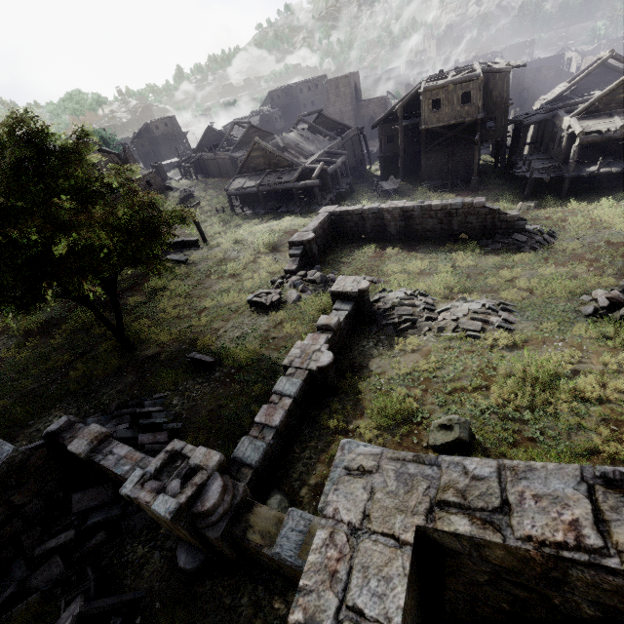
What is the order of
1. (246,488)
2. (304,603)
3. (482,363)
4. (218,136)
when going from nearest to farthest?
(304,603) → (246,488) → (482,363) → (218,136)

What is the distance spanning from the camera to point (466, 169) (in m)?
31.5

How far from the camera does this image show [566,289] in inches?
508

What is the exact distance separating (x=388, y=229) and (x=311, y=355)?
1392 cm

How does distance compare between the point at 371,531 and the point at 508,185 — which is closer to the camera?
the point at 371,531

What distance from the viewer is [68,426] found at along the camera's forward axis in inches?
339

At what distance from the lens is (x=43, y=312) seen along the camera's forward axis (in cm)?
1859

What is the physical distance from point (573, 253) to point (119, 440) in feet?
71.1

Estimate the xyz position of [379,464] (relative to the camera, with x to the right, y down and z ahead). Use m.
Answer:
(0.63, 1.41, 2.88)

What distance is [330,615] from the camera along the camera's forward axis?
6.77 feet

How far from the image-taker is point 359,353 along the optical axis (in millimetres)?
12727

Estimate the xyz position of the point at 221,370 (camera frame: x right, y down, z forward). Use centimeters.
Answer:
(-378, 243, 1308)

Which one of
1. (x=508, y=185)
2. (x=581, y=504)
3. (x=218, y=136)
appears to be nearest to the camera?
(x=581, y=504)

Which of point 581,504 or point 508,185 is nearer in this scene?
point 581,504

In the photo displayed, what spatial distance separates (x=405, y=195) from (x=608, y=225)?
16.6 metres

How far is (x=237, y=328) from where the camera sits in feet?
50.5

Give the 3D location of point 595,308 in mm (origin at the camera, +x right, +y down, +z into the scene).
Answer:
(10156, -122, 11188)

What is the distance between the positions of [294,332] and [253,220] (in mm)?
20162

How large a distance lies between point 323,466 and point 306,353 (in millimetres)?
3673

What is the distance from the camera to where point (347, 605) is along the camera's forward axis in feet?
6.76

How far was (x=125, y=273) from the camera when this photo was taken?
21.8 m

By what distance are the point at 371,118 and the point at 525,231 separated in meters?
51.7

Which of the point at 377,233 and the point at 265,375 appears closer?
the point at 265,375
